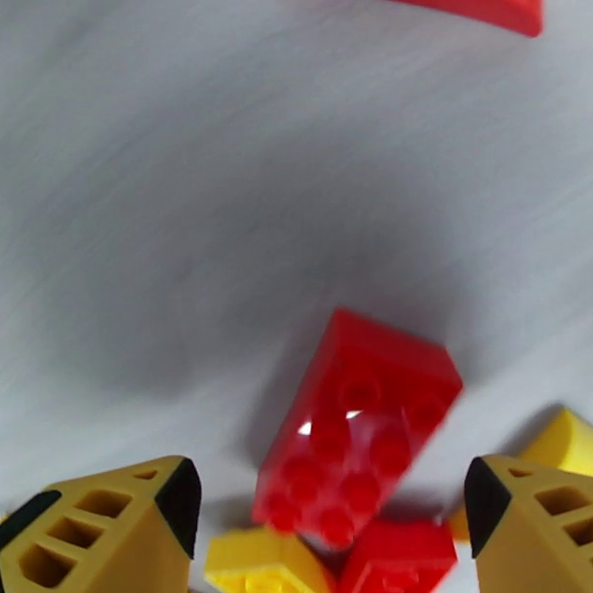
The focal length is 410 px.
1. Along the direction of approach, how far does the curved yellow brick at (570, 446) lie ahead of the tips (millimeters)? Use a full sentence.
Along where the gripper points, the separation between its tips and the curved yellow brick at (570, 446) is 8 mm.
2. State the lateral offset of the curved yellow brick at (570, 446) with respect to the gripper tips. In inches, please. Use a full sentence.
Taken left-right from the claw, the curved yellow brick at (570, 446) is located 2.9 in right.
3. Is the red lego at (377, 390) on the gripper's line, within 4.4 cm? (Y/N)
Y.
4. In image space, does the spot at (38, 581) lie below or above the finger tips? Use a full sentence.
The spot at (38, 581) appears below the finger tips in the picture.
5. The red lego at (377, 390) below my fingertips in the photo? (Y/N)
N.
